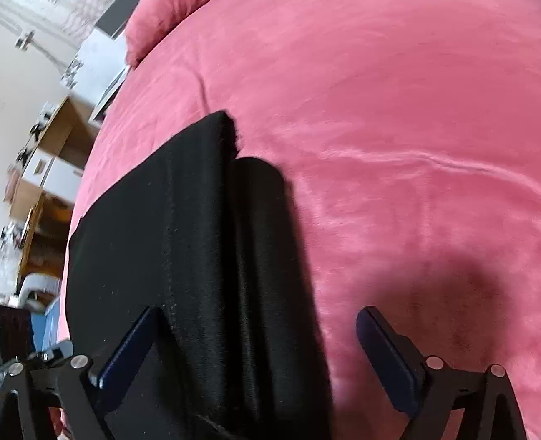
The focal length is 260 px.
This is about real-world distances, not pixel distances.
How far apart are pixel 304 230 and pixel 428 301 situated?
8.0 cm

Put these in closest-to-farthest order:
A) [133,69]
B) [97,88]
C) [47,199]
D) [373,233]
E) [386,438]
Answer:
[386,438]
[373,233]
[133,69]
[47,199]
[97,88]

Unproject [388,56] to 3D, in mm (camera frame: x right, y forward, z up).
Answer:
(93, 157, 128)

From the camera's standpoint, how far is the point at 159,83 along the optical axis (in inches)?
17.70

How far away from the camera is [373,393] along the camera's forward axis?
0.089 metres

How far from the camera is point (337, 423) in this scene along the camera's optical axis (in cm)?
9.0

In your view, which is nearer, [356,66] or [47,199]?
[356,66]

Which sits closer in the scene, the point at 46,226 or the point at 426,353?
the point at 426,353

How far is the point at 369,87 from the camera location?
156 mm

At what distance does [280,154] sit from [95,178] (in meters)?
0.492

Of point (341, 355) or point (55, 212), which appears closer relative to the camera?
point (341, 355)

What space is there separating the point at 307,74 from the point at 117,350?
228mm

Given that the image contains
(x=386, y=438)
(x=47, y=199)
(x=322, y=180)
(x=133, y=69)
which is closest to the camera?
(x=386, y=438)

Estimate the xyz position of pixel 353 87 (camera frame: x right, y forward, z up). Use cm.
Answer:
(6.1, 16.4, 9.6)

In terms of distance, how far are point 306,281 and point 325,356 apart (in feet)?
0.138

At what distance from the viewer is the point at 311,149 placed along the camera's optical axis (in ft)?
0.548

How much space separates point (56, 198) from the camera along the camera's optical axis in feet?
4.099

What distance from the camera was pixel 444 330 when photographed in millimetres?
85

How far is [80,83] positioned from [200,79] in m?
2.023

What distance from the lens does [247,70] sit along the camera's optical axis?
9.78 inches

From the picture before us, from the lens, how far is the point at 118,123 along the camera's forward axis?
1.742 feet

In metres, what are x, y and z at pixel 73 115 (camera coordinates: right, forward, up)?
(-1.753, 1.693, 0.983)

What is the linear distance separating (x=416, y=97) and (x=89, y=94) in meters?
2.318
